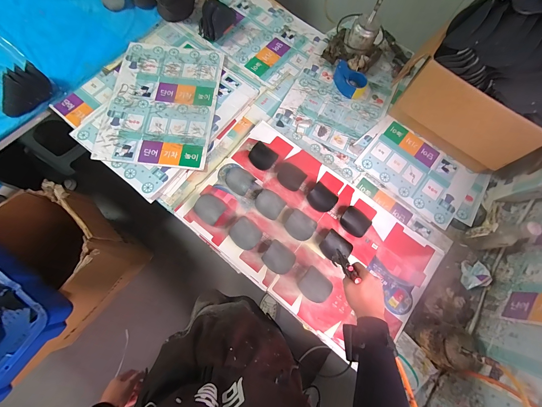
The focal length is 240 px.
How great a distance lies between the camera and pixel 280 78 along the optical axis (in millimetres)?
998

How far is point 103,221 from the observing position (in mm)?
1114

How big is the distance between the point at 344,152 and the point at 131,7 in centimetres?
120.7

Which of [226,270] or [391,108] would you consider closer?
[391,108]

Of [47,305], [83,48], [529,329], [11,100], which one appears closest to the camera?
[529,329]

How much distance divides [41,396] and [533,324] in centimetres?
228.8

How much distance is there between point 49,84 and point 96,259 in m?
0.688

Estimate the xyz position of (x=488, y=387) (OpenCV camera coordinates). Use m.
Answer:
(0.545, 0.461, 0.594)

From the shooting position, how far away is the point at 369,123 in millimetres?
956

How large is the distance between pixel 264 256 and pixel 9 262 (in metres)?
0.887

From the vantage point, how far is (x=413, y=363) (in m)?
0.690

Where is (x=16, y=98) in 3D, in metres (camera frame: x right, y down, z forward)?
(-0.929, -0.384, 0.866)

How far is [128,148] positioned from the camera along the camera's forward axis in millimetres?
851

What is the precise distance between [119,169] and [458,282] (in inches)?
47.33

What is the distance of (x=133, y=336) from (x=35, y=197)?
1.019m

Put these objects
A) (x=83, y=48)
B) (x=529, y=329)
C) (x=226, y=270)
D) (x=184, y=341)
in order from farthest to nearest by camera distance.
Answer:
(x=226, y=270), (x=83, y=48), (x=529, y=329), (x=184, y=341)

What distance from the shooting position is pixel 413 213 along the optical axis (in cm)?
85.0

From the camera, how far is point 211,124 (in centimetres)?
89.3

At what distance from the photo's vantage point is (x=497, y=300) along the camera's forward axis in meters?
0.730

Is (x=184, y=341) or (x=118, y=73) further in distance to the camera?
(x=118, y=73)

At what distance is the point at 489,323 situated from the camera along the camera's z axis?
2.326ft

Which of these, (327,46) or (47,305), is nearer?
(47,305)

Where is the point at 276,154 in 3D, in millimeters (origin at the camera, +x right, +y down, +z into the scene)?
(21, -174, 837)
